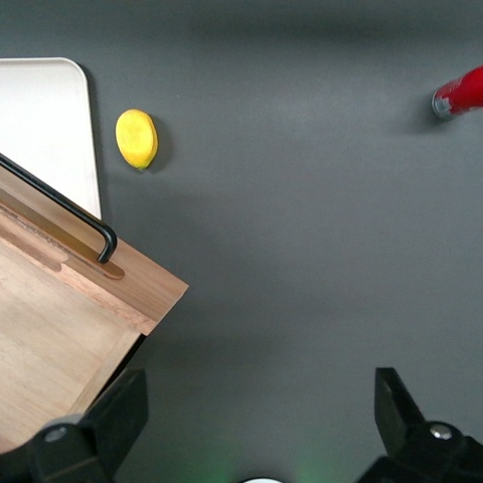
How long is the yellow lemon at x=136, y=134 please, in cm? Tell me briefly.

At full length, the yellow lemon at x=136, y=134 measures close to 8.4 centimeters.

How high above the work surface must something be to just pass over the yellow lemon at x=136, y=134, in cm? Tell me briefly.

The top of the yellow lemon at x=136, y=134 is 3.8 centimeters above the work surface.

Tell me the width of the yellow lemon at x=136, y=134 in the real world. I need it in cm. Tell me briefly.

In reality, the yellow lemon at x=136, y=134 is 5.7 centimeters wide.

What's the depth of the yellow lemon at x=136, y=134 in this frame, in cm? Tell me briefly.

The range from the camera to the yellow lemon at x=136, y=134 is 56.1 centimeters.

